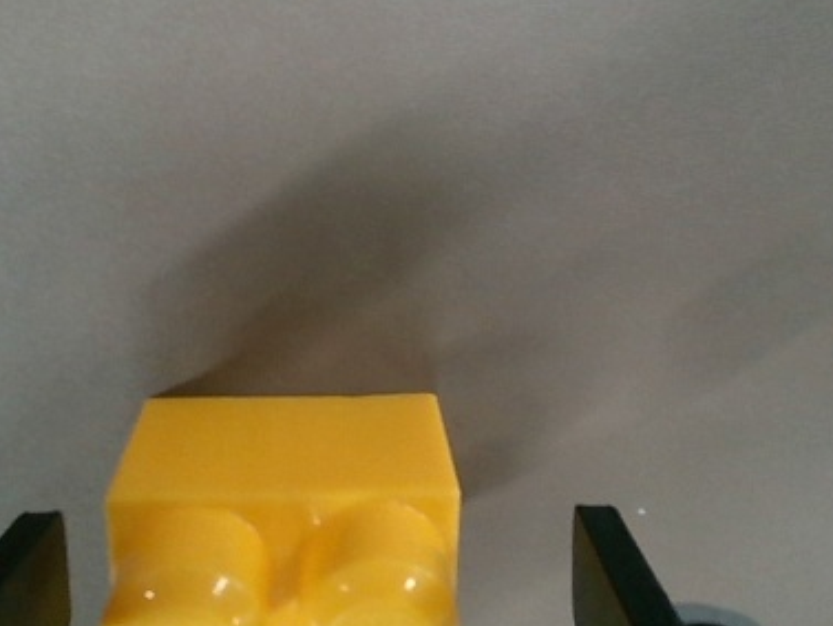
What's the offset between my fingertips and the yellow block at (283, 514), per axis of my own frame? Left 0.6 centimeters, up 0.8 centimeters, back 1.2 centimeters.
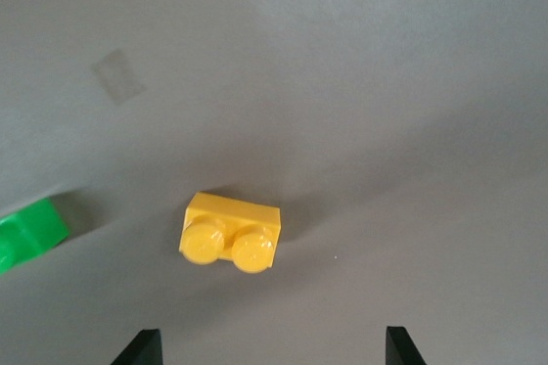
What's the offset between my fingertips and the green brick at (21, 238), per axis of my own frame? Left 16.1 centimeters, up 2.8 centimeters, forward 6.9 centimeters.
